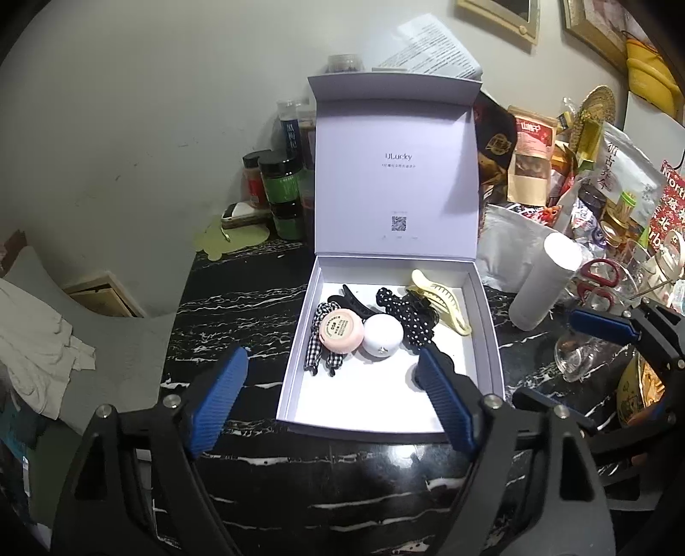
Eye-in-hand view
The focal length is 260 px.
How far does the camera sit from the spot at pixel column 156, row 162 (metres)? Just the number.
0.450
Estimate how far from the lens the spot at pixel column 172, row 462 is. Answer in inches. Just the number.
1.7
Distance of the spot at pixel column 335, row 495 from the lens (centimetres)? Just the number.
19.9
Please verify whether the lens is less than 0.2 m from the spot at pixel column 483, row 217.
No
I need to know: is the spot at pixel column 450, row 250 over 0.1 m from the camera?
Yes
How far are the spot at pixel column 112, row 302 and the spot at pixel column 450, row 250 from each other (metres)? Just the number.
1.029
